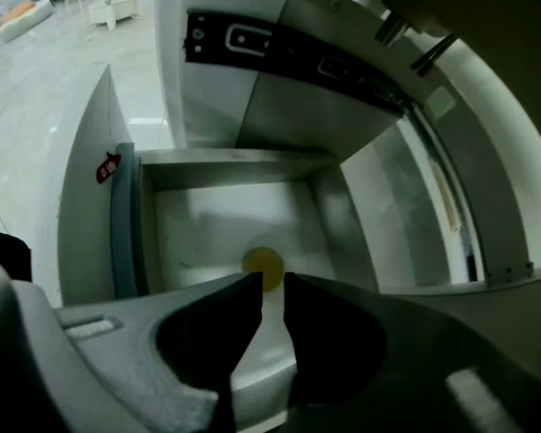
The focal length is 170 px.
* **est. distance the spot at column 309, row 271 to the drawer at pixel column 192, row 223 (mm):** 147
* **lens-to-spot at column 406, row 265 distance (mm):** 344
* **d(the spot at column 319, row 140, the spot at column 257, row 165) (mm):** 79
